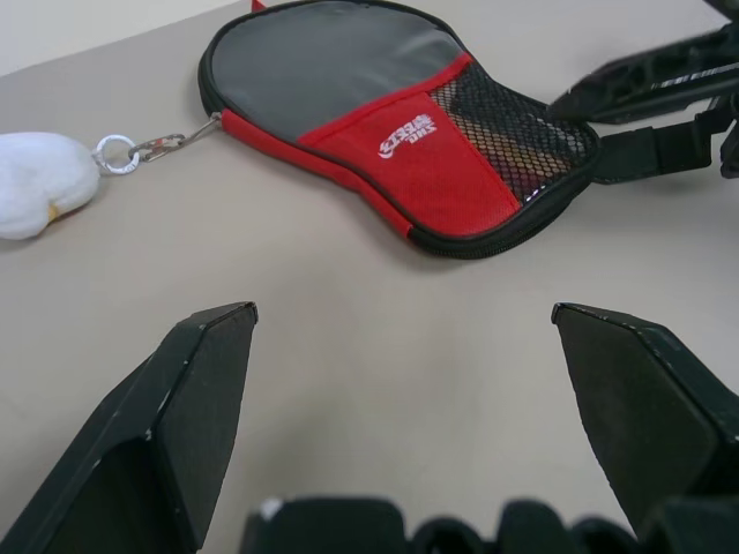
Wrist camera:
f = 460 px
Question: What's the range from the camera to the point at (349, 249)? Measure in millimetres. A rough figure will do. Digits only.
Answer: 225

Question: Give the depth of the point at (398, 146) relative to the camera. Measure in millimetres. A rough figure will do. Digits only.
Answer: 244

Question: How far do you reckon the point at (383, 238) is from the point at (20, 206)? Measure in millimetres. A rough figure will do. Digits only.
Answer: 174

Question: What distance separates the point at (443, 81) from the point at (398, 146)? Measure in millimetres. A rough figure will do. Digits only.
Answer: 69

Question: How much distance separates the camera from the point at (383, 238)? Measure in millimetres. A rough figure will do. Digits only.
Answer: 231

